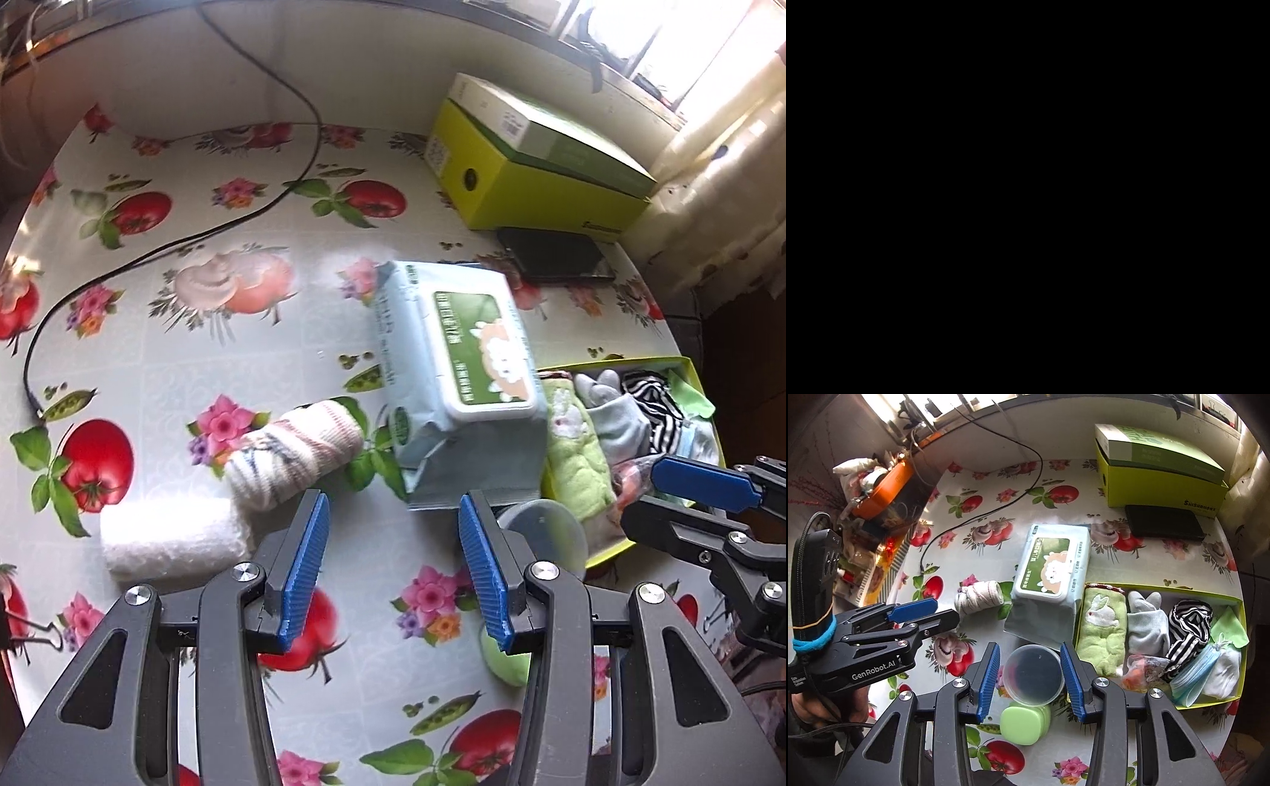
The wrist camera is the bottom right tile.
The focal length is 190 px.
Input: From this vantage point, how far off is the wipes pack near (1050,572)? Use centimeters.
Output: The wipes pack near (1050,572) has a depth from the camera of 21.7 cm.
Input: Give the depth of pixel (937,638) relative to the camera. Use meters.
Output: From where the picture was taken, pixel (937,638) is about 0.320 m away.
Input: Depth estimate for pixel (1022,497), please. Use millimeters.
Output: In camera coordinates, pixel (1022,497) has a depth of 387 mm.
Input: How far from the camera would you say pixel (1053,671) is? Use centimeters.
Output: The z-distance from the camera to pixel (1053,671) is 18.6 cm.
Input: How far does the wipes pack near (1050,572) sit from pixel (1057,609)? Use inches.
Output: Going straight from pixel (1057,609) to the wipes pack near (1050,572) covers 1.8 in.
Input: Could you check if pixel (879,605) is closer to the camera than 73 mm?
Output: No.
